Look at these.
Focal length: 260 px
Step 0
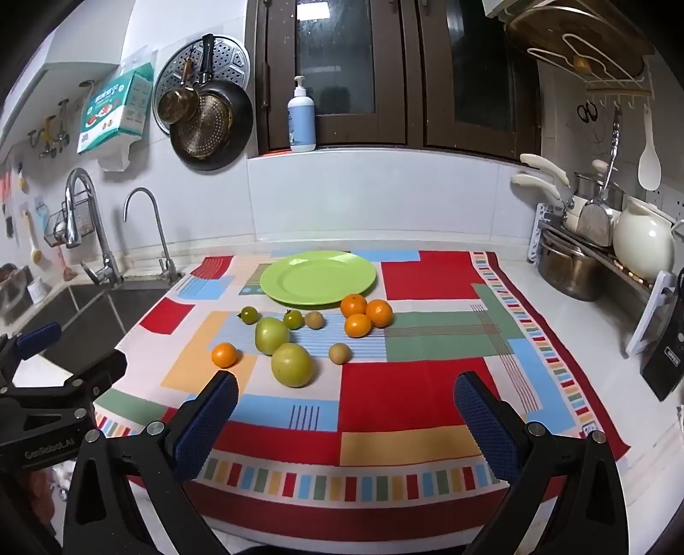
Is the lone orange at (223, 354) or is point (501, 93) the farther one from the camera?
Probably point (501, 93).

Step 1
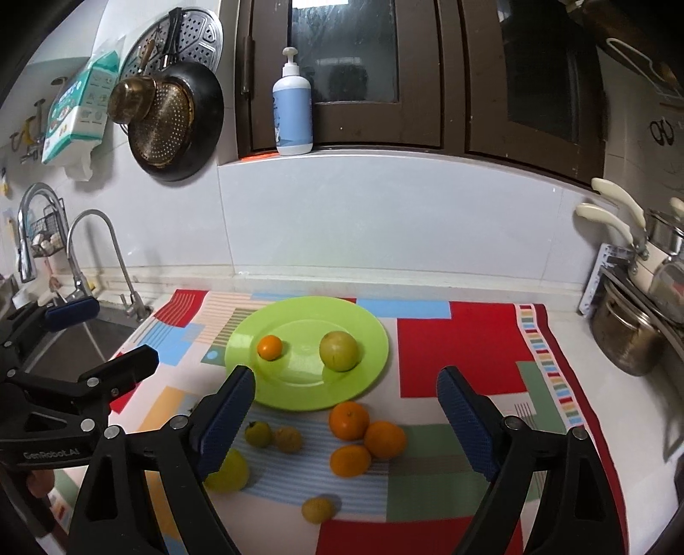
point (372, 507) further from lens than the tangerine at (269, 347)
nope

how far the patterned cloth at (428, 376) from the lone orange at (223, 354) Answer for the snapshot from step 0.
About 0.253 m apart.

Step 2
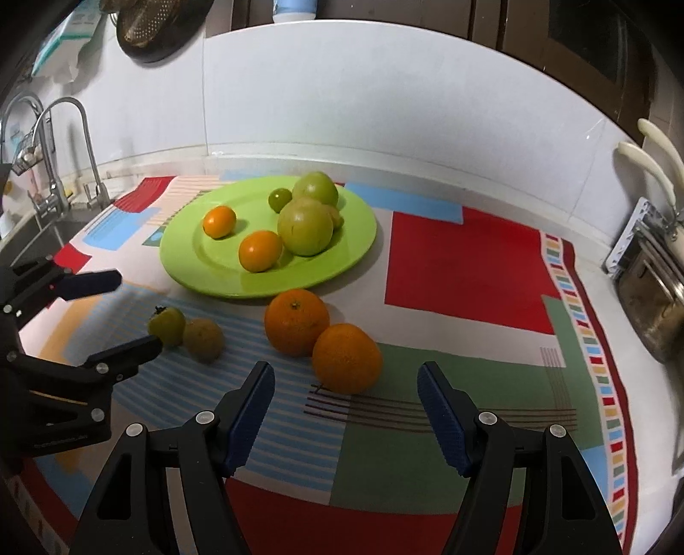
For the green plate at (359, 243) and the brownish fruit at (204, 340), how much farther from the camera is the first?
0.083 m, approximately.

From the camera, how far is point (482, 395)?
0.151 m from the camera.

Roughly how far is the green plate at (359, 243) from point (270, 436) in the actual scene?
About 0.166 m apart.

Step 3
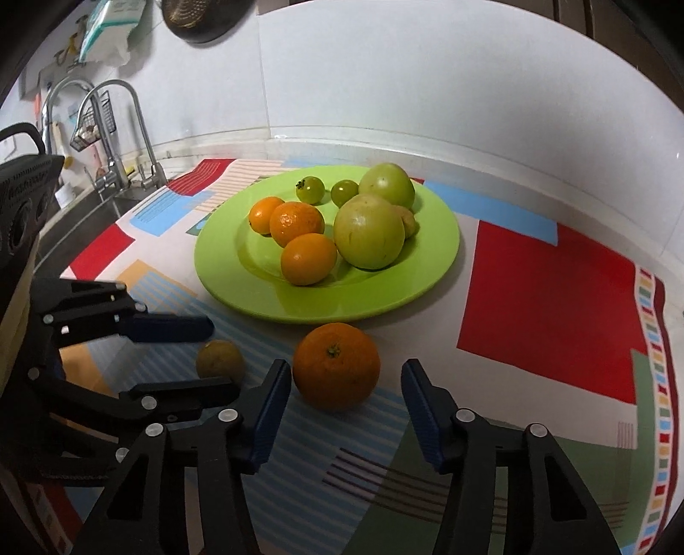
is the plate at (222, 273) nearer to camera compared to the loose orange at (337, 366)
nope

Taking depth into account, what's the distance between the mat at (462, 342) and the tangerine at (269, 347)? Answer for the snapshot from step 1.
Around 0.269 m, point to point.

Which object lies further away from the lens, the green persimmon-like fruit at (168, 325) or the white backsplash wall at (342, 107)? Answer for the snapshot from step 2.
The white backsplash wall.

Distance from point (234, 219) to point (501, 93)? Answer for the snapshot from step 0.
Best guess: 0.774 m.

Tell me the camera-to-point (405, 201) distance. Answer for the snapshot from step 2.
It's 0.313 m away.

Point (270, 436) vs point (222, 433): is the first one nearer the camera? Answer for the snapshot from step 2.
nope

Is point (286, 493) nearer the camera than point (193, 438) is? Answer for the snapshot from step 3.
nope

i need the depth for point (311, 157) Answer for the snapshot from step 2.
Approximately 0.322 m.

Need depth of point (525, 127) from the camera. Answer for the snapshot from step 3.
Looks like 0.181 m.

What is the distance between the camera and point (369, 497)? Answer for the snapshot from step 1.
It's 0.184 m away.

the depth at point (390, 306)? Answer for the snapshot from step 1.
0.426 m or so.

